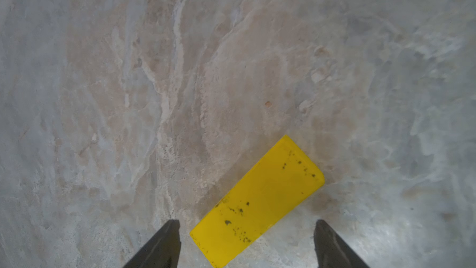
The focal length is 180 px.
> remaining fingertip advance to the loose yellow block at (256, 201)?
1.2 cm
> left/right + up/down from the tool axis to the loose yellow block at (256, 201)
0.6 cm to the right, 0.4 cm up
